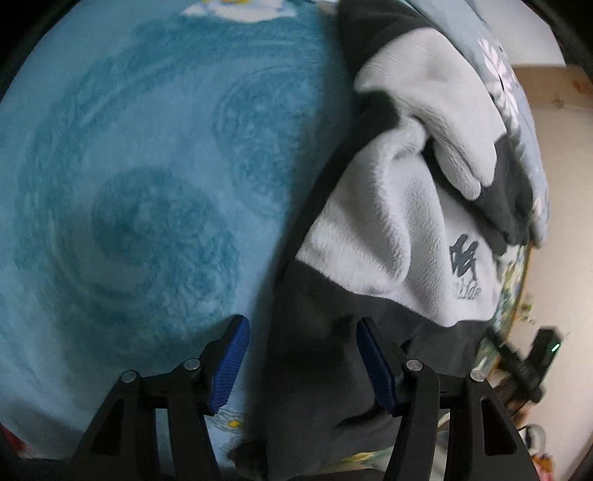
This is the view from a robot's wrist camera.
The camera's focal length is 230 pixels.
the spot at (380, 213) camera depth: 93mm
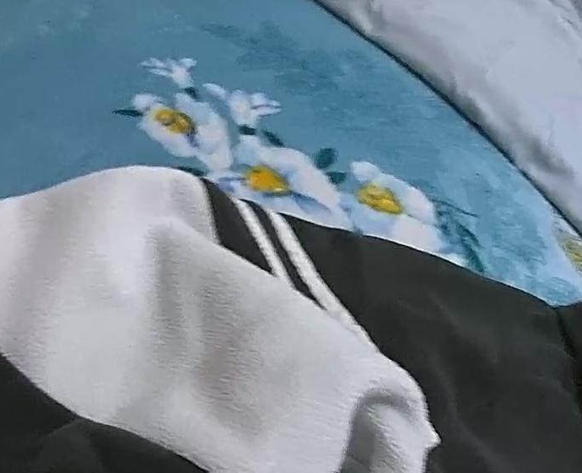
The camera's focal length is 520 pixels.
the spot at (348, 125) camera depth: 351mm
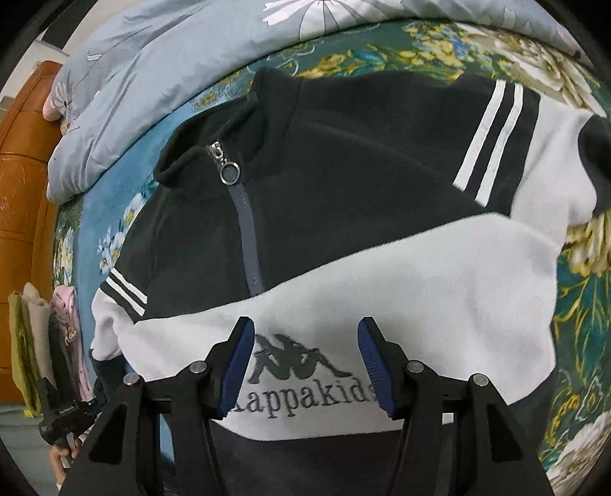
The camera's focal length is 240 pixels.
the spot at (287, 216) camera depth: 162mm
